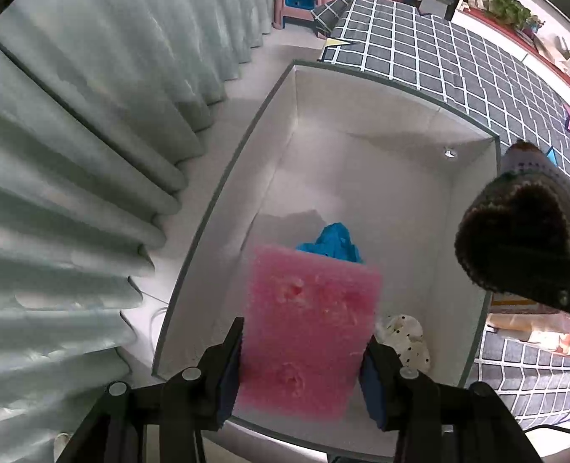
Which of these two is further from the camera: the spot at pixel [481, 173], the rectangular foam block at pixel [308, 334]? Answer in JSON. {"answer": "spot at pixel [481, 173]"}
Which of these two is further from the camera: the spot at pixel [364, 374], the white storage box at pixel [390, 208]? Answer in JSON. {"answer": "white storage box at pixel [390, 208]"}
Which of these two is further from the camera: the blue cloth at pixel [333, 242], the spot at pixel [331, 290]? Answer in JSON. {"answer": "blue cloth at pixel [333, 242]"}
Which of these two is further from the camera: the spot at pixel [329, 420], the spot at pixel [164, 193]? Answer in JSON. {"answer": "spot at pixel [164, 193]"}
